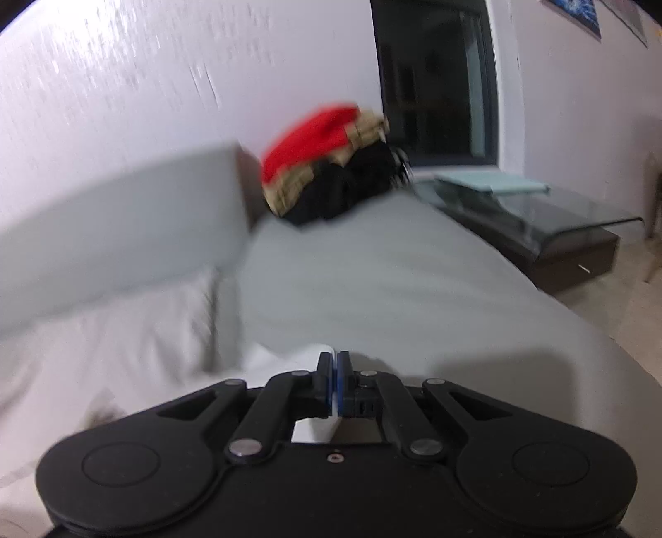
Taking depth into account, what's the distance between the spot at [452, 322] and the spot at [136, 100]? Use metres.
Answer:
0.762 m
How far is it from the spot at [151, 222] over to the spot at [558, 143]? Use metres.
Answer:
1.268 m
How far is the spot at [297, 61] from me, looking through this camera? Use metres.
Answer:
0.566 m
